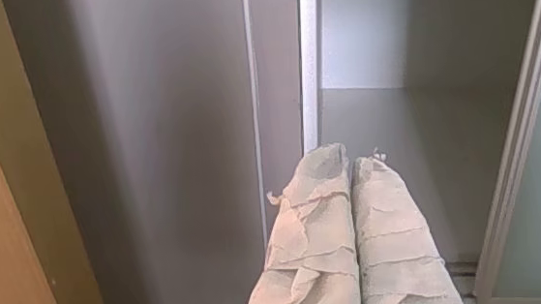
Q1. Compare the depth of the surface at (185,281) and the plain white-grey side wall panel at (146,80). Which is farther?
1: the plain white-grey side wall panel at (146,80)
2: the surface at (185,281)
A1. 2

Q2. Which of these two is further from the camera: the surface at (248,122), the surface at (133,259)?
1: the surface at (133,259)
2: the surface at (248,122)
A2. 1

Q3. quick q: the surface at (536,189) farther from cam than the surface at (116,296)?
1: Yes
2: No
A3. 2

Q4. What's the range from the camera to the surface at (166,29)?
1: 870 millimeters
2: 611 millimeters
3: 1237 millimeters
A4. 2

